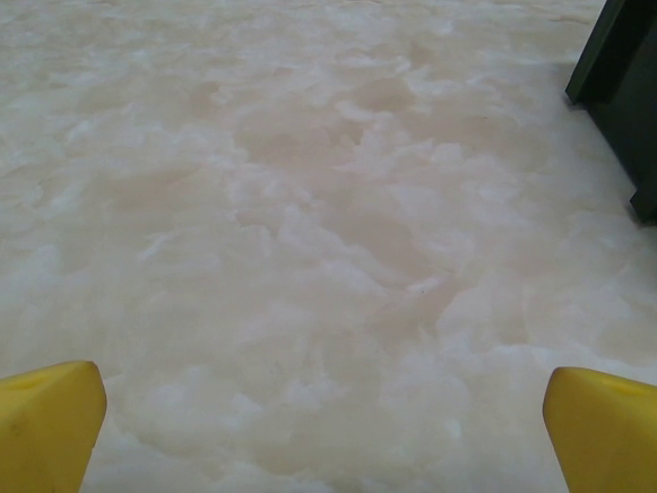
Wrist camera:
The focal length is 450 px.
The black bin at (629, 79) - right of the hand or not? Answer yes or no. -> yes
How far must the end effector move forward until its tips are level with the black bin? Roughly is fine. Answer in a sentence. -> Along where the gripper points, the separation between its tips and the black bin is 0.16 m.
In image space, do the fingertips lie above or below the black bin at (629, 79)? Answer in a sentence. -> In the image, the fingertips are below the black bin at (629, 79).
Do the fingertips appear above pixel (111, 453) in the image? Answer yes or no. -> Yes.
